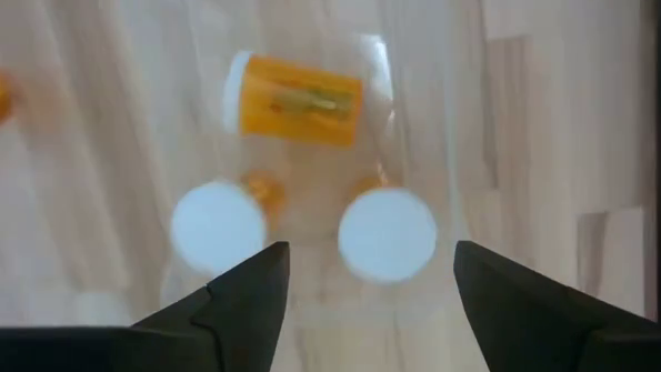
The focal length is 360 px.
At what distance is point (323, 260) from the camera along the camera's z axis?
0.245 metres

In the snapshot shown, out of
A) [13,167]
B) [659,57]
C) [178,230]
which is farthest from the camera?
[13,167]

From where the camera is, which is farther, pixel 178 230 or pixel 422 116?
pixel 422 116

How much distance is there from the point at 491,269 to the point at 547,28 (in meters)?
0.191

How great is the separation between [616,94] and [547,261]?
11.1 cm

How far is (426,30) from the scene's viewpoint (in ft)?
0.703

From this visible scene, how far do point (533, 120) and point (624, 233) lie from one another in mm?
97

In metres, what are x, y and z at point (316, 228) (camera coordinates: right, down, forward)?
(-0.009, 0.028, 0.241)

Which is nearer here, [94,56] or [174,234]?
[174,234]

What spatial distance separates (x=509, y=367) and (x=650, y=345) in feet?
0.119

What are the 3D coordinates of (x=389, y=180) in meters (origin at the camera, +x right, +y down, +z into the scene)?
(0.038, -0.003, 0.232)

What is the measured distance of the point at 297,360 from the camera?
0.260m

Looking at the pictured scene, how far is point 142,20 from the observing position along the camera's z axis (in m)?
0.226

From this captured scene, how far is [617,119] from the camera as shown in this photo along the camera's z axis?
0.215 m

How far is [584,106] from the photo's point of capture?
0.215 meters

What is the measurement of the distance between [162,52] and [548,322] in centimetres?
24.4

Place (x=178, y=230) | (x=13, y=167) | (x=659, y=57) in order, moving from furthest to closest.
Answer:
(x=13, y=167), (x=659, y=57), (x=178, y=230)

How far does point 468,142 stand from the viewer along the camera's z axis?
224 millimetres

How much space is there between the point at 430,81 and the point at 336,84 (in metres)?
0.066

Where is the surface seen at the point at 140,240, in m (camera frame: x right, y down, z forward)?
(-0.132, 0.038, 0.252)

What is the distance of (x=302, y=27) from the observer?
21.9 cm

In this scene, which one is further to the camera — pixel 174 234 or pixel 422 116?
pixel 422 116

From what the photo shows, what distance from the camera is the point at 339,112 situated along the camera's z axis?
0.621 feet
